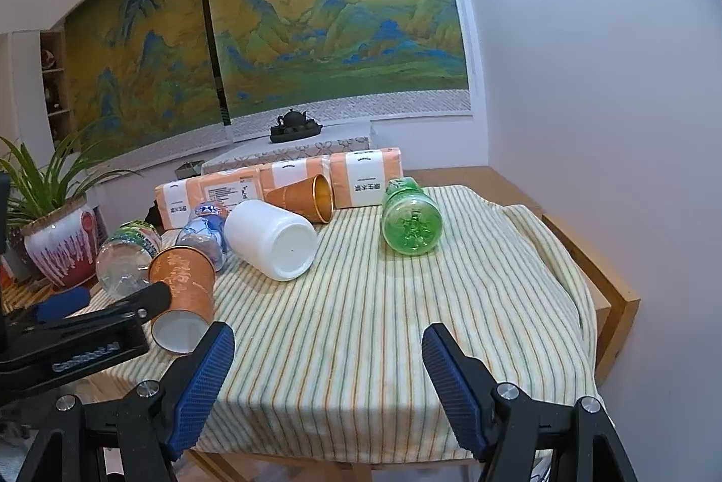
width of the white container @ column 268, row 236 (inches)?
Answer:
Approx. 2.6 in
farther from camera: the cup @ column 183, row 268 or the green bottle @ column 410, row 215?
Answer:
The green bottle
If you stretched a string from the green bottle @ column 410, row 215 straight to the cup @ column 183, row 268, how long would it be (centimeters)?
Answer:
Approx. 23.0 cm
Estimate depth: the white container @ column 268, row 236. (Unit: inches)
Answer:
Approx. 11.6 in
